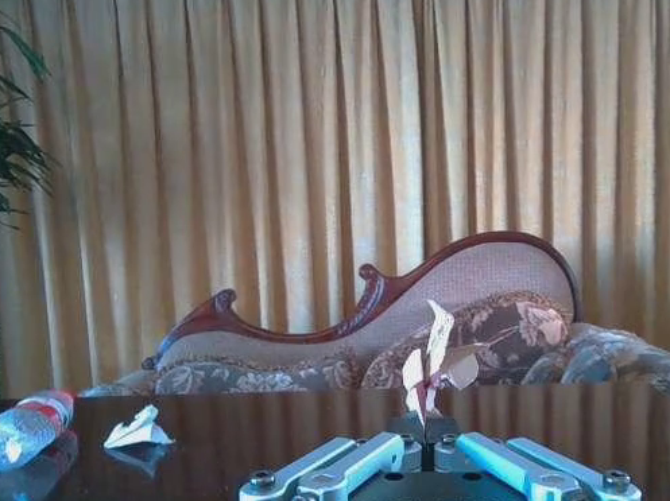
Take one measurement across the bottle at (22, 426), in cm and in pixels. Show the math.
Actual span: about 6.3 cm
Opposite edges: (11, 408), (38, 451)
Span in the image = sqrt((38 - 11)^2 + (451 - 408)^2) = 51 px
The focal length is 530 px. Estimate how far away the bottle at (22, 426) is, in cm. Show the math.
Depth = focal length * actual span / span in the image = 530 * 6.3 / 51 = 65.5 cm
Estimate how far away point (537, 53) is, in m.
2.507
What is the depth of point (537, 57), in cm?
251.0
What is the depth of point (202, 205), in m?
2.559
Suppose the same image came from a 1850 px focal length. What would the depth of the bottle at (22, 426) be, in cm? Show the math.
Depth = focal length * actual span / span in the image = 1850 * 6.3 / 51 = 228.5 cm
